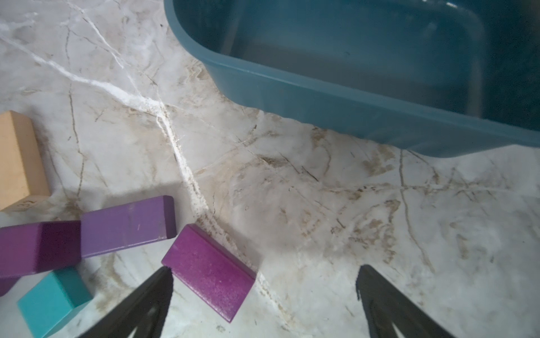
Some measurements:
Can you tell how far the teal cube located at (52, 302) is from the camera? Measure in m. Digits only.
0.128

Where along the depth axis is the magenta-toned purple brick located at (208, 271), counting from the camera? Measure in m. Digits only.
0.129

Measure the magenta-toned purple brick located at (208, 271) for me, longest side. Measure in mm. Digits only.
60

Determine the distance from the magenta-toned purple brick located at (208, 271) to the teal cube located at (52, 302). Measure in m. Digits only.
0.106

